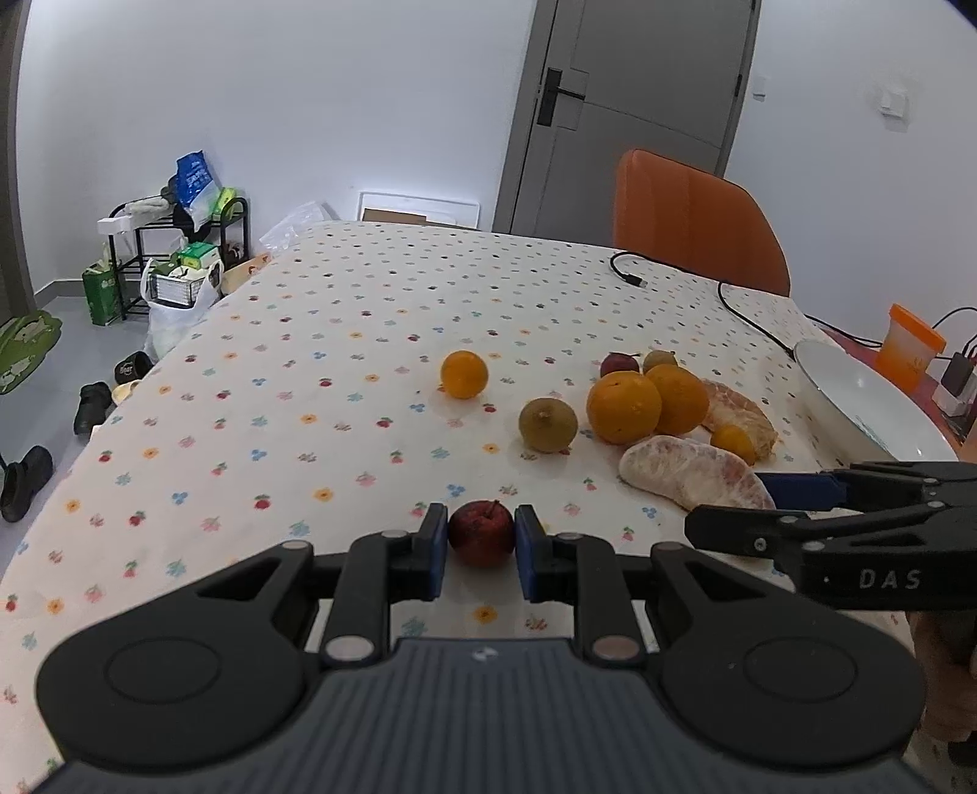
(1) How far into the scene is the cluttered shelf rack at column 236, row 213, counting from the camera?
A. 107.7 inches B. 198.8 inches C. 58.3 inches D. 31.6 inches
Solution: C.
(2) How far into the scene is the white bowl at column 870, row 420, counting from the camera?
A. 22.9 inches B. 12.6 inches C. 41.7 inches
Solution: B.
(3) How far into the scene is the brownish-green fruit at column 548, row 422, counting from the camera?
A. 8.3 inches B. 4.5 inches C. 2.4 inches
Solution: A.
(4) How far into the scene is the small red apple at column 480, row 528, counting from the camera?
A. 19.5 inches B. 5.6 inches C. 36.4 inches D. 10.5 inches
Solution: B.
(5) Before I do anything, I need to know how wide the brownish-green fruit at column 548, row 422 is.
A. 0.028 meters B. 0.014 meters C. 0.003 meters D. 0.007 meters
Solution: A.
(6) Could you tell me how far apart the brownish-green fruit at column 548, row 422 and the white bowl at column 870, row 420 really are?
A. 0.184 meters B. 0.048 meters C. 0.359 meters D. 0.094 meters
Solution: C.
